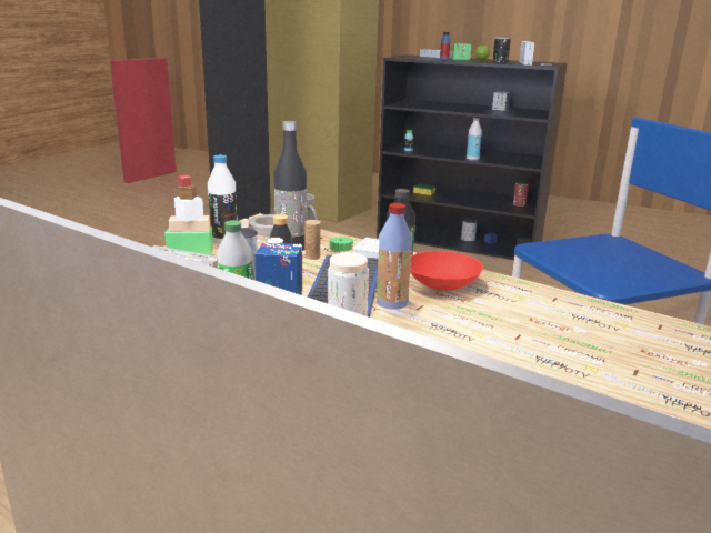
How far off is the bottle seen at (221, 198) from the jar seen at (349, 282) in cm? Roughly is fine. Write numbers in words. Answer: Fifty-seven centimetres
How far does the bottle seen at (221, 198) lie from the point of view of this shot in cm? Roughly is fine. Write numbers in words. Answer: One hundred fifty-one centimetres
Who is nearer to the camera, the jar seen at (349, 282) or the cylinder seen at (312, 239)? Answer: The jar
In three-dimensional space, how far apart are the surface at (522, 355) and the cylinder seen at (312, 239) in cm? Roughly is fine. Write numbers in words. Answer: Fifty-seven centimetres
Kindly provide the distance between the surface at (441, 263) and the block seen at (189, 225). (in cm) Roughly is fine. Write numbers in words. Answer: Fifty-eight centimetres
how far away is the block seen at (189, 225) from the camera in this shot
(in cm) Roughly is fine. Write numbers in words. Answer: One hundred forty-five centimetres
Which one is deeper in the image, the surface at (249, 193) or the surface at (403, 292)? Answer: The surface at (249, 193)
